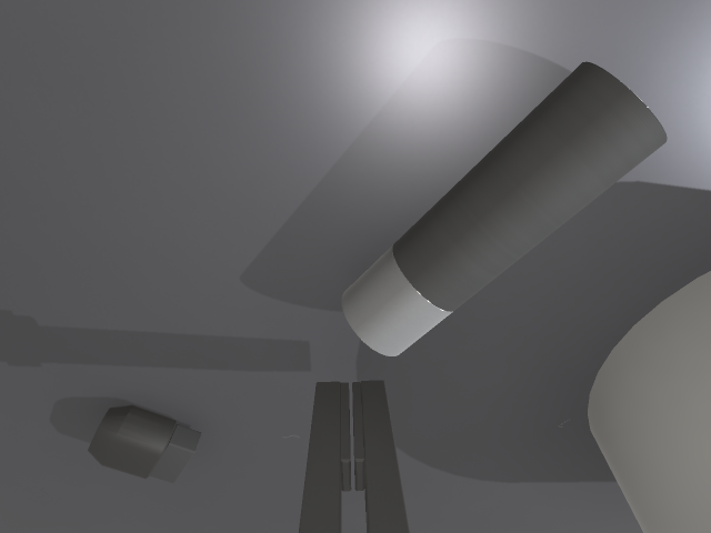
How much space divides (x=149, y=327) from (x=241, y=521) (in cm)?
11.2

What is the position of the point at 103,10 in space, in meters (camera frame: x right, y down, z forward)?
(-0.048, -0.049, 0.080)

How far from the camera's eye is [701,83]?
0.086 meters

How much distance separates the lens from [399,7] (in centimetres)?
7.9

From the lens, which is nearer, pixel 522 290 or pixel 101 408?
pixel 522 290

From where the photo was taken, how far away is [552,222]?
0.266 feet

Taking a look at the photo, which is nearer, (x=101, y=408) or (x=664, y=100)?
(x=664, y=100)

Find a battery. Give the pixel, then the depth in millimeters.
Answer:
(504, 207), 80 millimeters

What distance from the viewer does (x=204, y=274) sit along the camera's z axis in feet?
0.372

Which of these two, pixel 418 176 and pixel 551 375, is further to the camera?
pixel 551 375

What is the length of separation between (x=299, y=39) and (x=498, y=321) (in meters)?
0.088

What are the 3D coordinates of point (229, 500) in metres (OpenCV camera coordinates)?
(-0.052, 0.097, 0.175)

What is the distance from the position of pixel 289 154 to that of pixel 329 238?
0.075ft

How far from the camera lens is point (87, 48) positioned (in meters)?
0.084

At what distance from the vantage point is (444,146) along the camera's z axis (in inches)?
3.69

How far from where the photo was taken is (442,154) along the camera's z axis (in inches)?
3.73

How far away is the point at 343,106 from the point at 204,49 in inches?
1.15

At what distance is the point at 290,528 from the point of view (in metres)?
0.187

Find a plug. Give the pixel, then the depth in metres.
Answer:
[143,443], 0.135 metres
